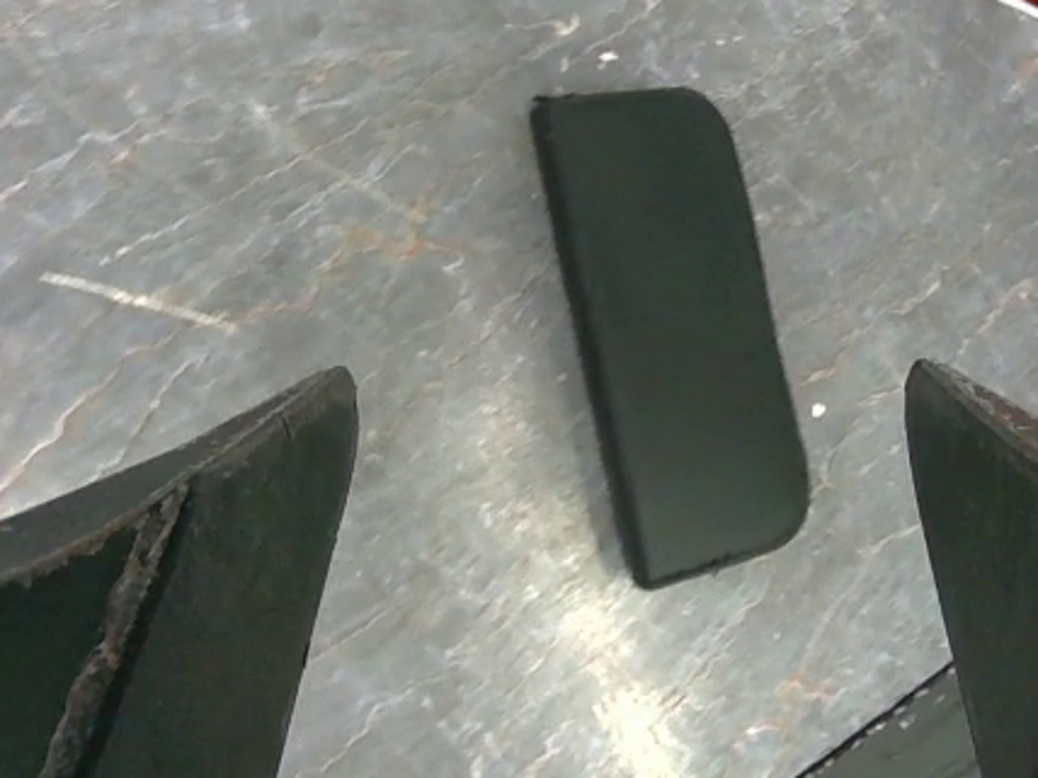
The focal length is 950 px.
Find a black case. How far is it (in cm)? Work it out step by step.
Location: (641, 173)
Edge pixels: (623, 93), (727, 564)
Apparent size = sqrt((727 - 623)**2 + (564 - 93)**2) = 482 px
True size ~ 21.5 cm
Depth = focal length * true size / apparent size = 950 * 21.5 / 482 = 42.4 cm
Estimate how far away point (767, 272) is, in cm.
47.9
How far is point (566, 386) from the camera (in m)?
0.43
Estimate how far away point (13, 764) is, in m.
0.07
